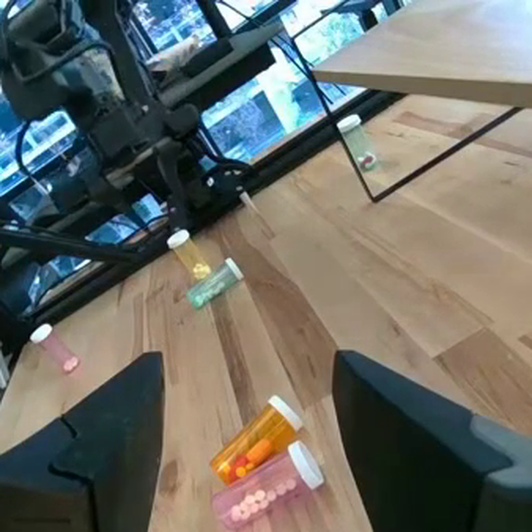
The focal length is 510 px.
| the pink bottle located at column 287, row 477 estimated length | 3 inches. |
| the pink bottle located at column 287, row 477 width across | 1 inch. |
| depth at the pink bottle located at column 287, row 477 | 12 inches. |
